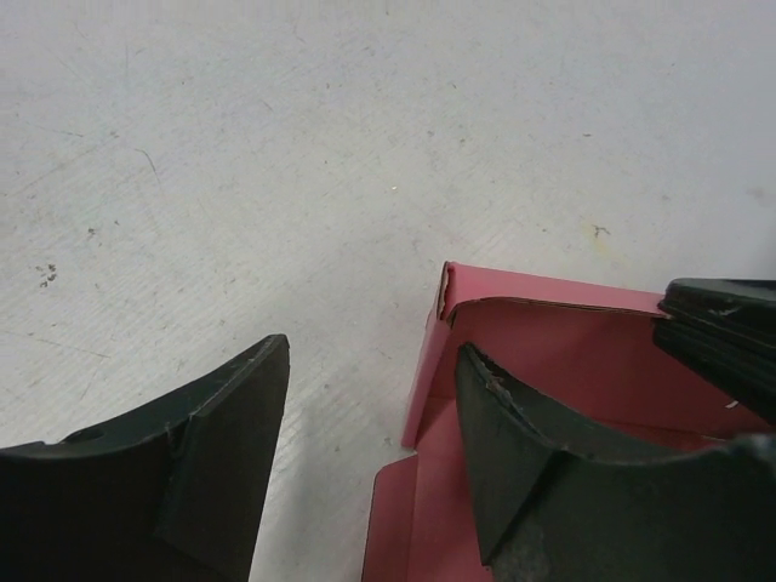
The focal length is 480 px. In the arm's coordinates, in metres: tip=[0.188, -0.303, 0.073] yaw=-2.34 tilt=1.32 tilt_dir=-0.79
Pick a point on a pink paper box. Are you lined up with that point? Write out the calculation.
Pink paper box: at (575, 340)
Going straight down, the gripper lands at: (363, 394)
Gap right in the image ≈ 0.065 m
Gap up in the image ≈ 0.005 m
Image right, in the arm's axes = (cos(yaw), sin(yaw)) = (cos(-2.34), sin(-2.34)) = (-0.696, -0.718)
Image up, in the arm's axes = (-sin(yaw), cos(yaw)) = (0.718, -0.696)
Move = gap right × image right + gap up × image up = 0.065 × (-0.696, -0.718) + 0.005 × (0.718, -0.696) = (-0.042, -0.050) m
Goal = tip + move = (0.188, -0.303) + (-0.042, -0.050) = (0.146, -0.353) m
Length of the move = √((-0.042)² + (-0.050)²) = 0.065 m
Lined up (within 0.02 m)? 0.065 ≥ 0.02, so no
